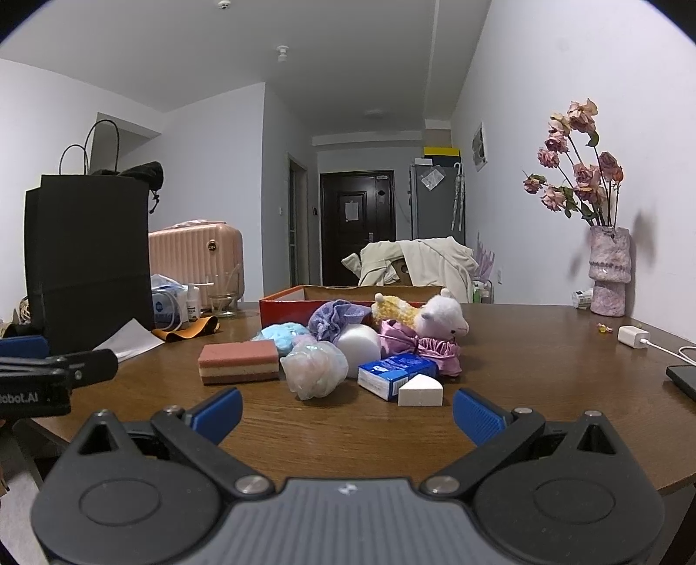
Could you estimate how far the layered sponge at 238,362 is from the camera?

36.7 cm

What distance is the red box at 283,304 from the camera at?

53.2 cm

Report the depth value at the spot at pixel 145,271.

55.8 cm

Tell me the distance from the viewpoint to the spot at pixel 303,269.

448.7 cm

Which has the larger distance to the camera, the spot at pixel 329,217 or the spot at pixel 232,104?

the spot at pixel 329,217

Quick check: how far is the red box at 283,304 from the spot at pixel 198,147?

328.8 cm

